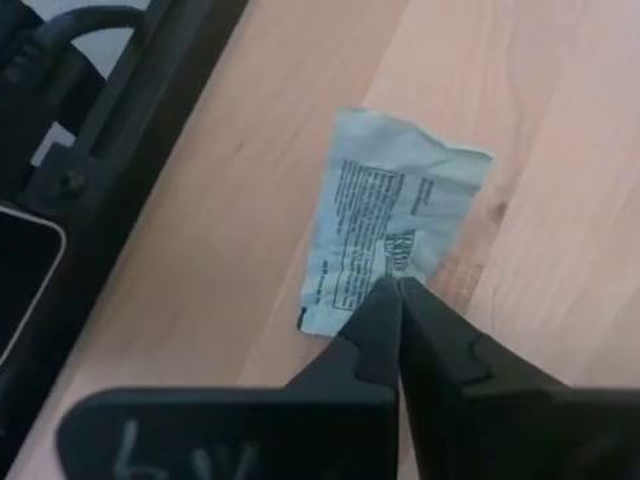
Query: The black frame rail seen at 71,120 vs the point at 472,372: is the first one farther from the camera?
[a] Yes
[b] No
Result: [a]
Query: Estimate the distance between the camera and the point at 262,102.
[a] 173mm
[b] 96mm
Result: [b]
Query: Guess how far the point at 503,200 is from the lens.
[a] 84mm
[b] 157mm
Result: [a]
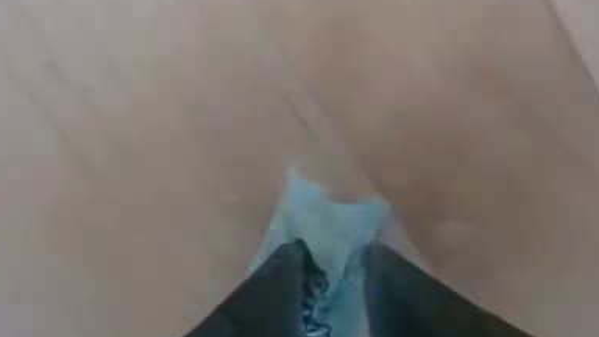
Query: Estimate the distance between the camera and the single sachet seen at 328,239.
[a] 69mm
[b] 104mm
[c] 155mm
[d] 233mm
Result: [b]
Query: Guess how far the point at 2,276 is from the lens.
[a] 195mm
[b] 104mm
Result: [b]
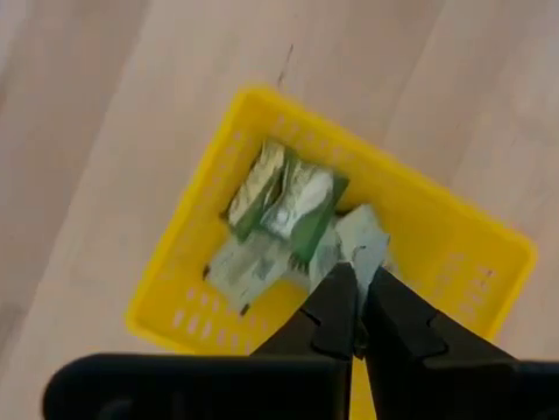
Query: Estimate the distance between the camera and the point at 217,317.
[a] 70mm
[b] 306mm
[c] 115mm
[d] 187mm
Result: [d]
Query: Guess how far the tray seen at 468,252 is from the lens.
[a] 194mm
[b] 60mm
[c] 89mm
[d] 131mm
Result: [a]
